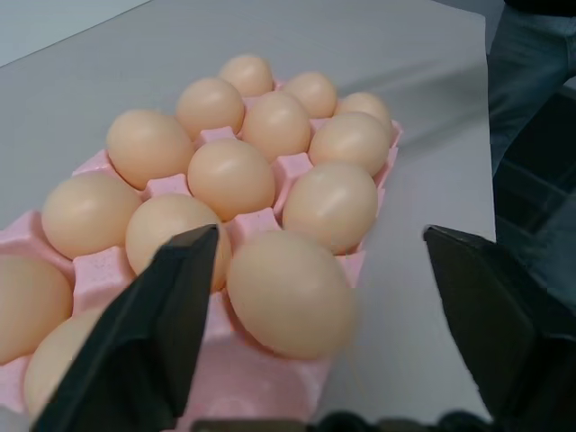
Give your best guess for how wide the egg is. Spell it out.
two inches

